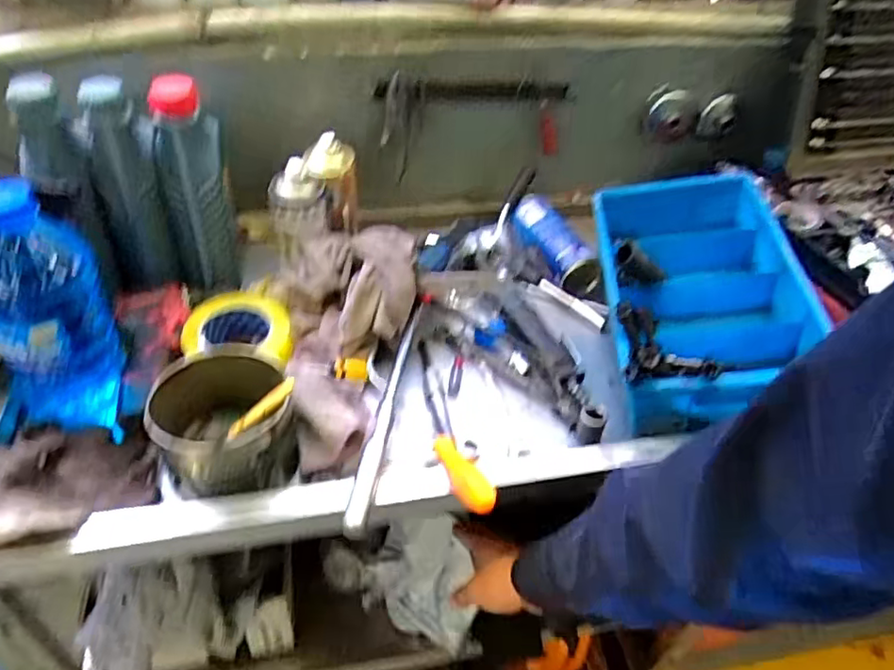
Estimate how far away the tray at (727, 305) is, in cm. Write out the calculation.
Edge pixels: (701, 174), (701, 427)
Physical size across the view ≈ 30.3 cm
Size in pixels = 427 − 174 = 253 px
Focal length ≈ 610 px
Depth = focal length × physical size / size in pixels = 610 × 30.3 / 253 = 73.1 cm
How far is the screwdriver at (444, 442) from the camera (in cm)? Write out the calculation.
Edge pixels: (418, 350), (495, 506)
Physical size across the view ≈ 18.1 cm
Size in pixels = √((495 − 418)² + (506 − 350)²) = 174 px
Depth = focal length × physical size / size in pixels = 610 × 18.1 / 174 = 63.5 cm
